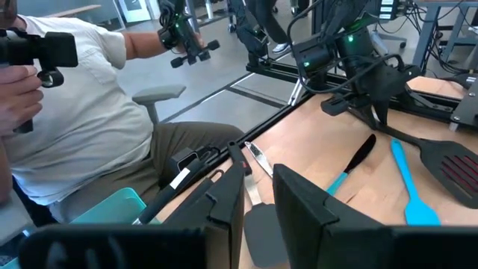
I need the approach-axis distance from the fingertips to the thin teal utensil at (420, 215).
17.8cm
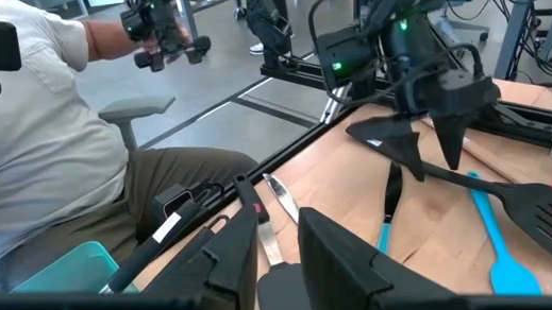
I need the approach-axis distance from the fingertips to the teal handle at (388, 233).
25.5cm
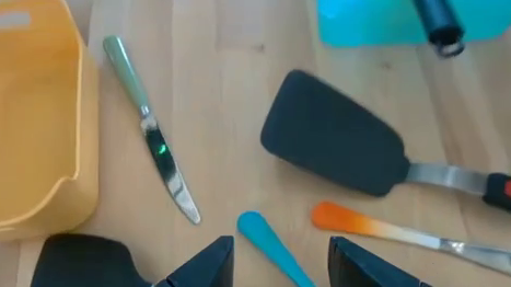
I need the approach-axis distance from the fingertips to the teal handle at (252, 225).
17.1cm
